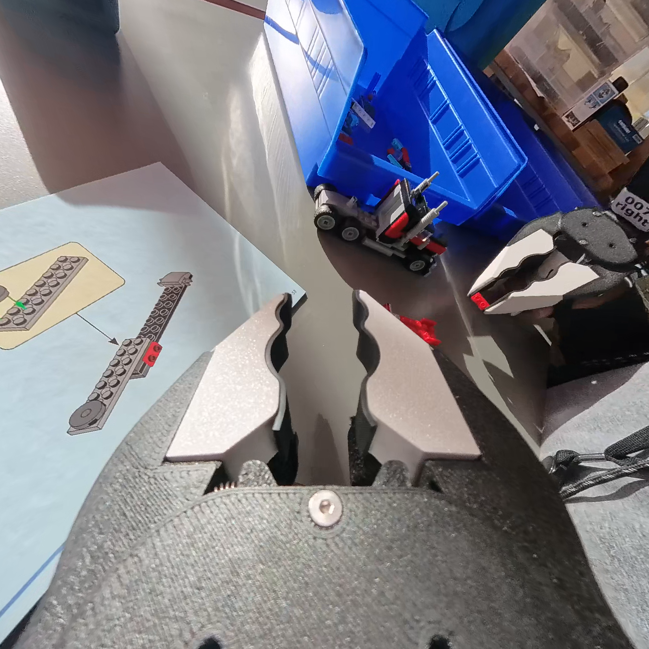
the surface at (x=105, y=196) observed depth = 15.0 centimeters
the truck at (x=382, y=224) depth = 23.9 centimeters
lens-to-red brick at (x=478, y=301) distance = 26.1 centimeters
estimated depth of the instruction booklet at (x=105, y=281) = 13.2 centimeters
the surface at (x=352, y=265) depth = 23.6 centimeters
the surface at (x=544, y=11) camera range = 110.8 centimeters
